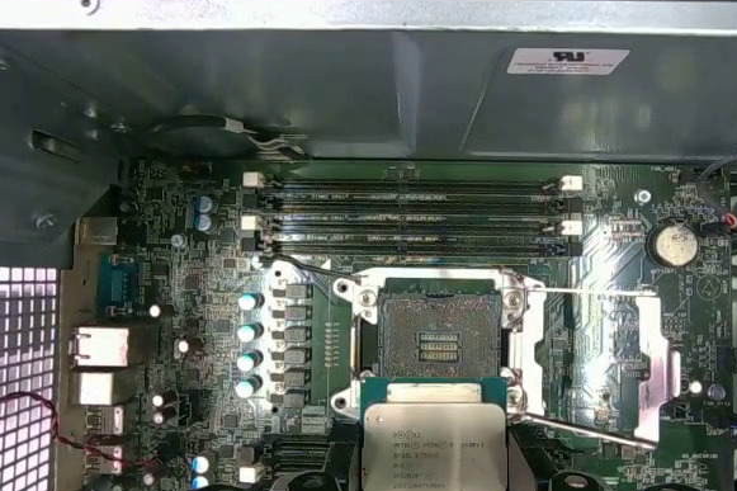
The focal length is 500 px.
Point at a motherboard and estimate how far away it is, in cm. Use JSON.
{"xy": [269, 288], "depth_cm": 24.8}
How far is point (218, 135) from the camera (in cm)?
21.7
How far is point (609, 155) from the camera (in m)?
0.24
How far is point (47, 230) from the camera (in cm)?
18.7
